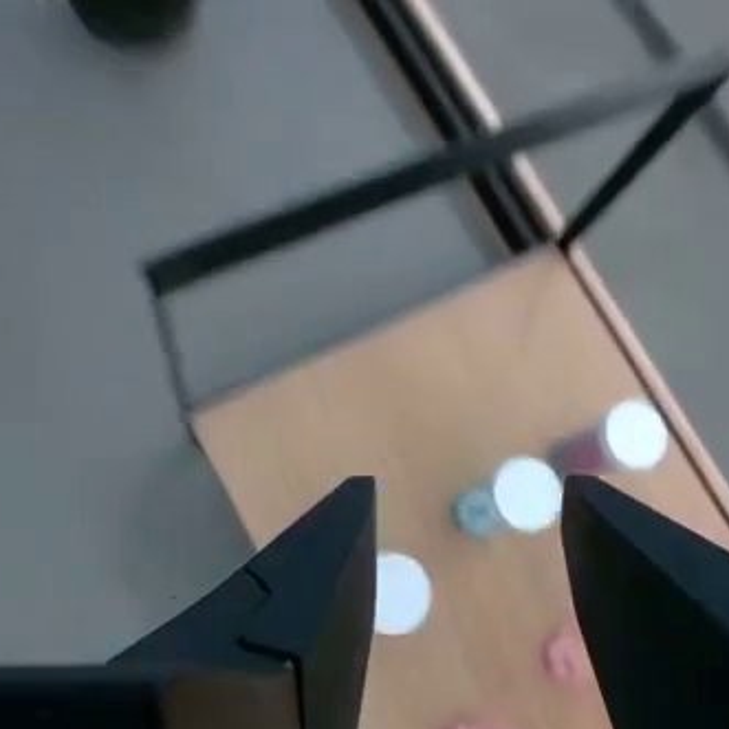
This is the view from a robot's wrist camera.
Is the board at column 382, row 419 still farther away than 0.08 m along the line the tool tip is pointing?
Yes.
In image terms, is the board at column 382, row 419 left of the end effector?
Yes.
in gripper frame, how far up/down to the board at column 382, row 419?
0.065 m down.
